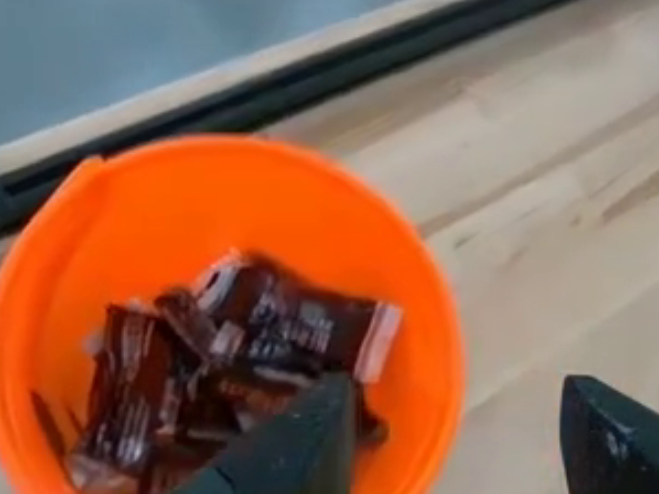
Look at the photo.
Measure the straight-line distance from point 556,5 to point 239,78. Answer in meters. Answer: 0.224 meters
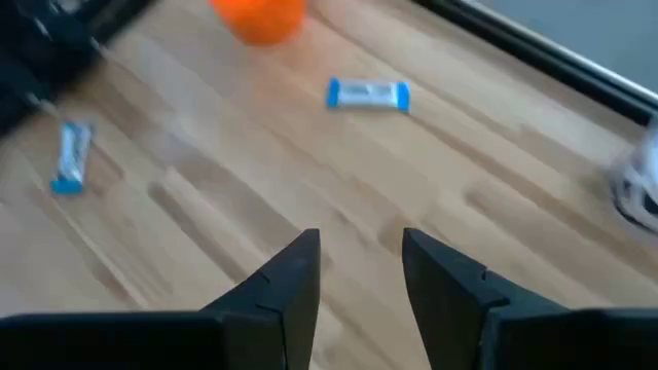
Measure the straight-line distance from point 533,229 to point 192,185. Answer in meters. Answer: 0.381 meters
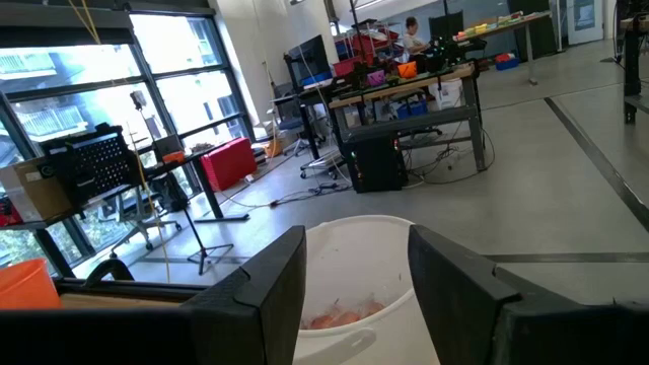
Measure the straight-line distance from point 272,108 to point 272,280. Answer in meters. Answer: 5.744 meters
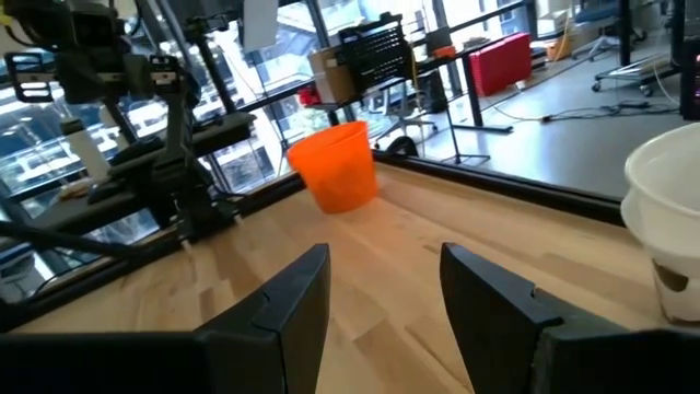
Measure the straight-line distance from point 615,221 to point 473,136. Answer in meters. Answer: 3.196 meters
